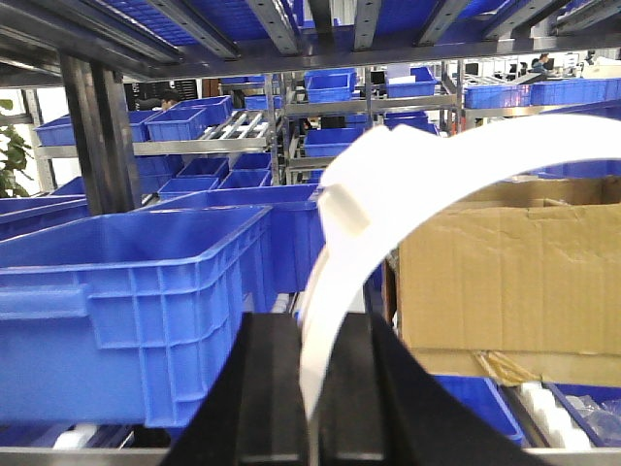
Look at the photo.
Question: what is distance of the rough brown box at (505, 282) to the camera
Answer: 18.4 inches

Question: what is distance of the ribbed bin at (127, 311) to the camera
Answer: 16.3 inches

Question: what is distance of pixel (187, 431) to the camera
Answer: 2.9 inches

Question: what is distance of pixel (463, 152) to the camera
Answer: 3.6 inches

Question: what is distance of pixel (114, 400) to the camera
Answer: 17.6 inches

